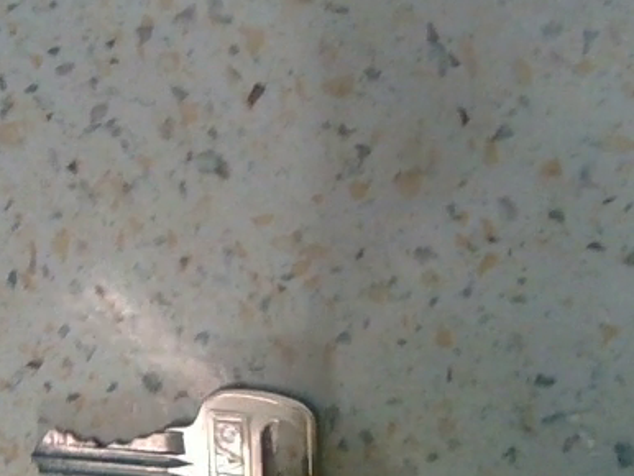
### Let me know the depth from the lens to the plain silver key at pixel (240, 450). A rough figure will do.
About 10 cm.

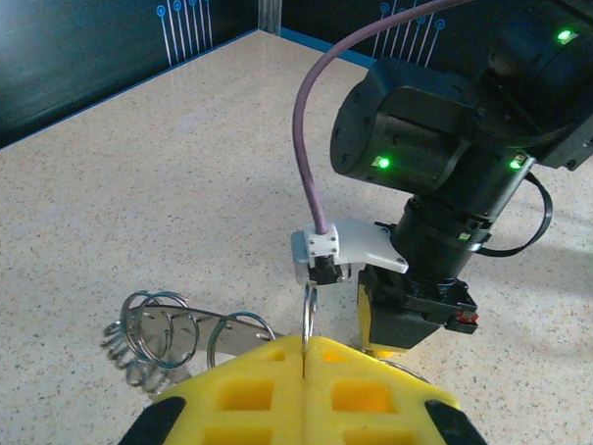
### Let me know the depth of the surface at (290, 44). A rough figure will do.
About 77 cm.

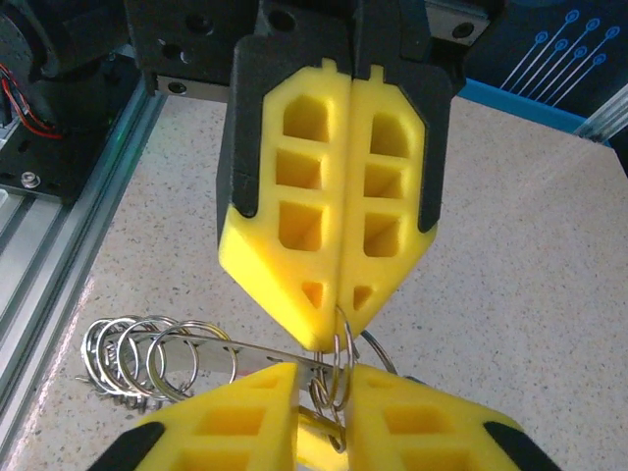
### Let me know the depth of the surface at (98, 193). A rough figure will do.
About 35 cm.

